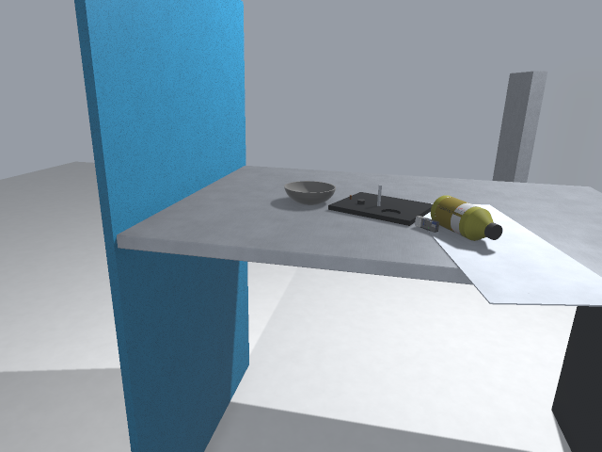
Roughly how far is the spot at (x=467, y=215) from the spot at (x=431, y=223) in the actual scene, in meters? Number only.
0.083
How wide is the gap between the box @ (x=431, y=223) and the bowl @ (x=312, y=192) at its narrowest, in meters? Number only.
0.224
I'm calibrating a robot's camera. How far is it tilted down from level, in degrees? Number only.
18
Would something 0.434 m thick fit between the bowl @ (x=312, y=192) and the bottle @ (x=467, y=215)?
No
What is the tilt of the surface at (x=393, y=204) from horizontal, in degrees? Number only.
1
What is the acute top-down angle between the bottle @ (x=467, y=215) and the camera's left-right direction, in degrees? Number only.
70
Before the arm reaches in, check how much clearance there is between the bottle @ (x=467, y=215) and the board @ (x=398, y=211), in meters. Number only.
0.035
